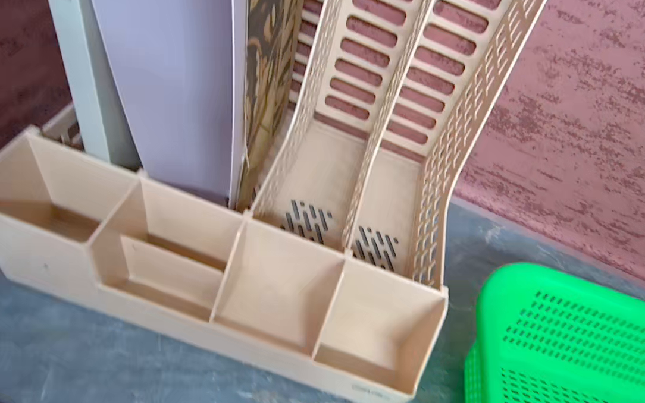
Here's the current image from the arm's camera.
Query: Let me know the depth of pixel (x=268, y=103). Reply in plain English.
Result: The camera is separated from pixel (x=268, y=103) by 0.373 m.
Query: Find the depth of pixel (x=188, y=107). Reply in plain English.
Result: Relative to the camera, pixel (x=188, y=107) sits at a depth of 0.263 m.
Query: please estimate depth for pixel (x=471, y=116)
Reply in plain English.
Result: The depth of pixel (x=471, y=116) is 0.395 m.
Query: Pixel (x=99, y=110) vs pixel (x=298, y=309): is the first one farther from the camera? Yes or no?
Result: No
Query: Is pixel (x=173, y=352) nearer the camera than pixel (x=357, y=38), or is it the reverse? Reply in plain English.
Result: Depth-wise, of pixel (x=173, y=352) and pixel (x=357, y=38), the nearer is pixel (x=173, y=352).
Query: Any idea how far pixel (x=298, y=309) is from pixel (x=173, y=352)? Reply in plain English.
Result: The actual distance between pixel (x=298, y=309) and pixel (x=173, y=352) is close to 0.103 m.
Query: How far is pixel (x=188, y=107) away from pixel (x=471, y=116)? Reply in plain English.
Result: A string stretched from pixel (x=188, y=107) to pixel (x=471, y=116) would measure 0.268 m.
